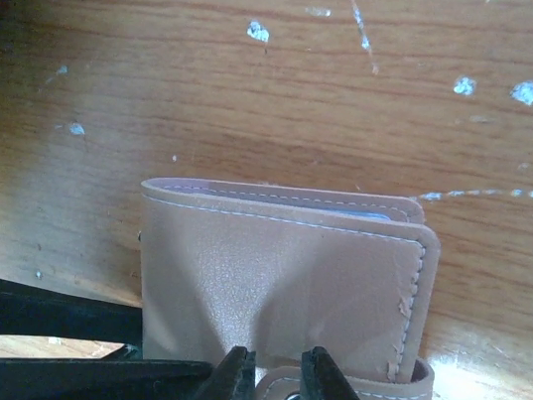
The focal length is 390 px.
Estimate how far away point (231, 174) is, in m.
0.111
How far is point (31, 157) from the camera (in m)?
0.136
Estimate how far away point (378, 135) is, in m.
0.096
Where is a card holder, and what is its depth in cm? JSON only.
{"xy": [277, 271], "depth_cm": 9.2}
